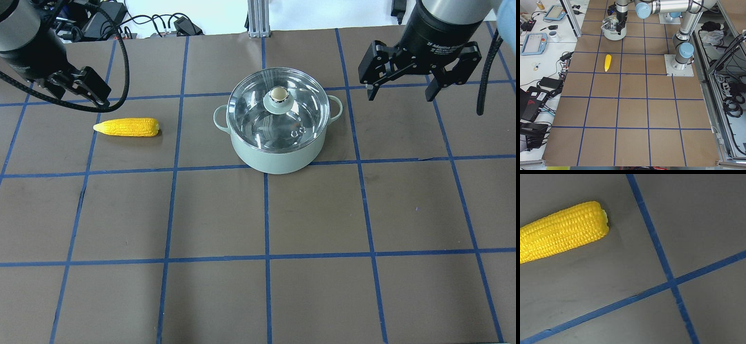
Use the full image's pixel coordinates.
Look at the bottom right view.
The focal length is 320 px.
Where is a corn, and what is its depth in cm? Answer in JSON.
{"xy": [547, 236], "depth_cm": 40.9}
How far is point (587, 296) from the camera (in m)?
0.459
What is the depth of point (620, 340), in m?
0.463
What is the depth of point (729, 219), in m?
0.445
